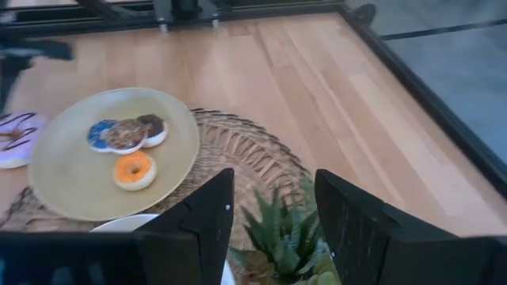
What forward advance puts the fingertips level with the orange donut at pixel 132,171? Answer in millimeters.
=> ~185 mm
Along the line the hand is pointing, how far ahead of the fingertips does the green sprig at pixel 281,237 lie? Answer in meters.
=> ~0.075 m
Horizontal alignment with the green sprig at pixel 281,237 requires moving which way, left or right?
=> Right
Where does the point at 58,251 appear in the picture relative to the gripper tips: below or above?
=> Below
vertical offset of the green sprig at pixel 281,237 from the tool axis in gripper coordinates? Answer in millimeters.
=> Down by 92 mm
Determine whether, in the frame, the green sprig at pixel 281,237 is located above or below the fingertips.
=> Below
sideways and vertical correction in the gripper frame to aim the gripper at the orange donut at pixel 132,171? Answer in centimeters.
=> Left by 15.7 cm / down by 8.8 cm
